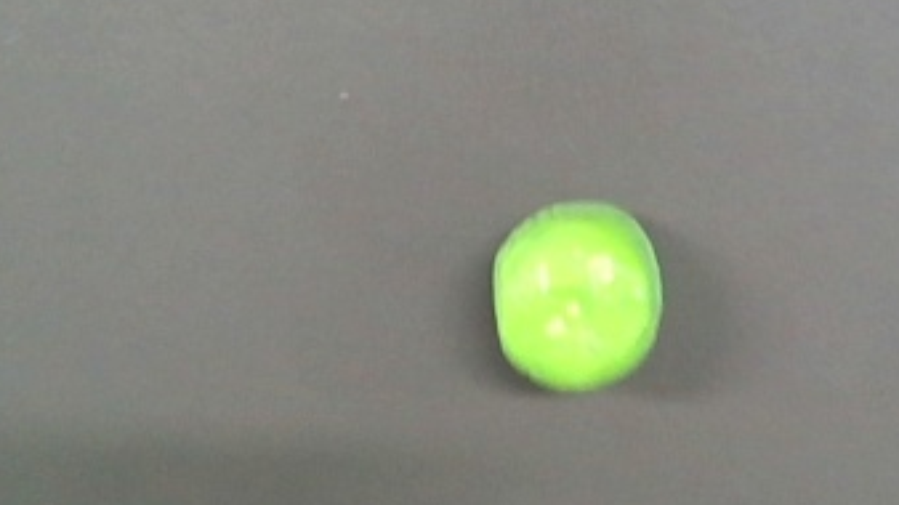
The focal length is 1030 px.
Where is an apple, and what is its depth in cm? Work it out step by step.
Location: (578, 296)
Edges: (578, 203), (578, 392)
Size in pixels = 392 - 203 = 189 px
Physical size: about 7.6 cm
Distance from the camera = focal length * physical size / size in pixels = 1030 * 7.6 / 189 = 41.4 cm
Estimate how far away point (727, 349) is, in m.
0.463
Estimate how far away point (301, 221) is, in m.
0.464
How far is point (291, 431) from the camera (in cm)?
47.5
